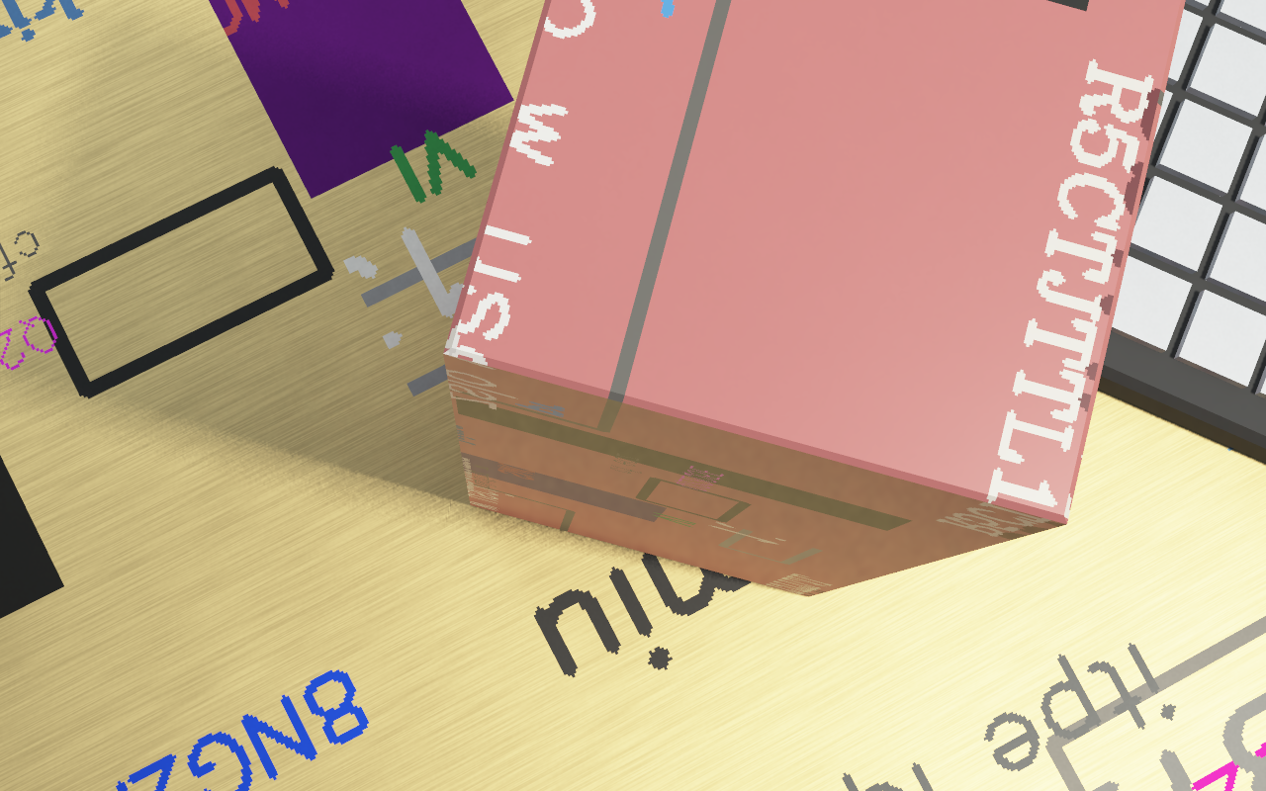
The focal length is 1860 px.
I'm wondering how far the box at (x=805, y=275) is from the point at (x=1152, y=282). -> Approximately 8.0 inches
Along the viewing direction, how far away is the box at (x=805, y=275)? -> Approximately 8.6 inches
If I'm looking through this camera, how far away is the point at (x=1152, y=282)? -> Approximately 15.7 inches
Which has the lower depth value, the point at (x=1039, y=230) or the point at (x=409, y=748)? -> The point at (x=1039, y=230)
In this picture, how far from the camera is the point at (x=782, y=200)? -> Approximately 8.6 inches
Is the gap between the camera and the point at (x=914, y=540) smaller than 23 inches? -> Yes
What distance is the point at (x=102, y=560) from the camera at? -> Approximately 15.4 inches
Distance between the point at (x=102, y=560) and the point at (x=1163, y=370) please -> Approximately 9.0 inches
